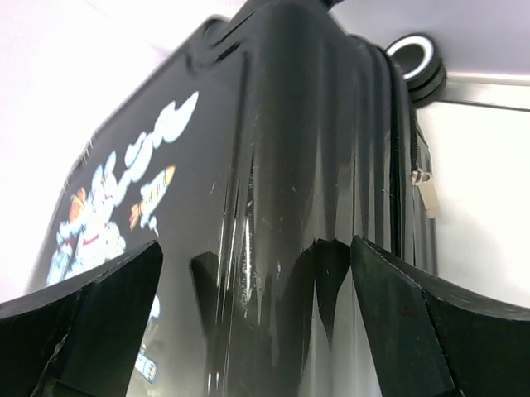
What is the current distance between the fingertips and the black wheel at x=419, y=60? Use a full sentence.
Right now, the black wheel at x=419, y=60 is 26.4 centimeters from the gripper tips.
